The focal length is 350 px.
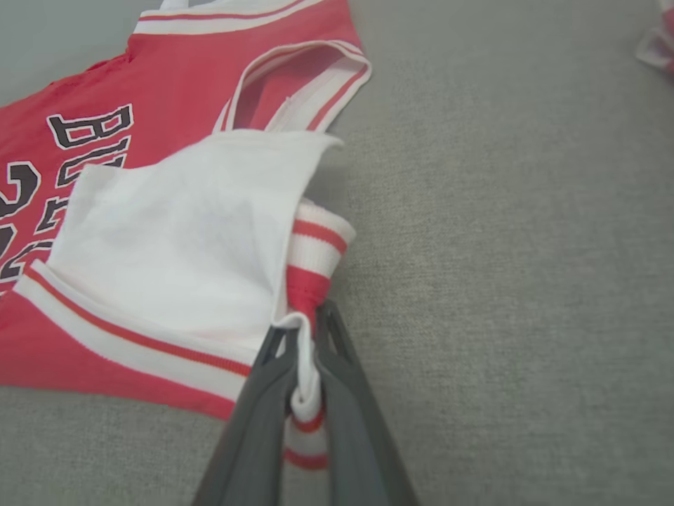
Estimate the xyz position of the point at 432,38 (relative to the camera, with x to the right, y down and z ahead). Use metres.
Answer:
(0.049, -0.110, 0.191)

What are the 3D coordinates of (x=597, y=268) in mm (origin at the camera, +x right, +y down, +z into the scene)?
(81, 5, 115)

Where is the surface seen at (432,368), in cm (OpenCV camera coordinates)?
(3.0, 3.7, 11.0)

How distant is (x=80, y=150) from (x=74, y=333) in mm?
134

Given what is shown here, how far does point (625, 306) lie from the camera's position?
0.11 meters

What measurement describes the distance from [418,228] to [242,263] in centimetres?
6.6

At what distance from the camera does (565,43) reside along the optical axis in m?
0.17

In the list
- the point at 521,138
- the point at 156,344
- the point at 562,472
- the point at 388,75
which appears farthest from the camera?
the point at 388,75

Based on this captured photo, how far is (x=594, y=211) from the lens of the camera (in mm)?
124

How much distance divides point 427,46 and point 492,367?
0.16 metres

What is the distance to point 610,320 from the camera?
10.6 cm

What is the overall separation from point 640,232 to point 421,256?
0.07 meters

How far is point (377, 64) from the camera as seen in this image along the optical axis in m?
0.19

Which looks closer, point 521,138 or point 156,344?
point 156,344

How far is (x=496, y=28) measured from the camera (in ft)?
0.61

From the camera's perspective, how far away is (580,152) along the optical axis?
137mm

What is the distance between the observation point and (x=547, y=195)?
130 millimetres

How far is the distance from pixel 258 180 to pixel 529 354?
100 millimetres

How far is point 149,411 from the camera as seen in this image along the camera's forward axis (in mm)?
122

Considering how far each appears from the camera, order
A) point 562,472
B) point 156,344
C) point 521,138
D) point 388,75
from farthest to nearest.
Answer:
point 388,75, point 521,138, point 156,344, point 562,472

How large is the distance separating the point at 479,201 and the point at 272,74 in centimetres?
13.0

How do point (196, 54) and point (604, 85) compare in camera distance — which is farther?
point (196, 54)

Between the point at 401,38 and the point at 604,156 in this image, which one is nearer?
the point at 604,156
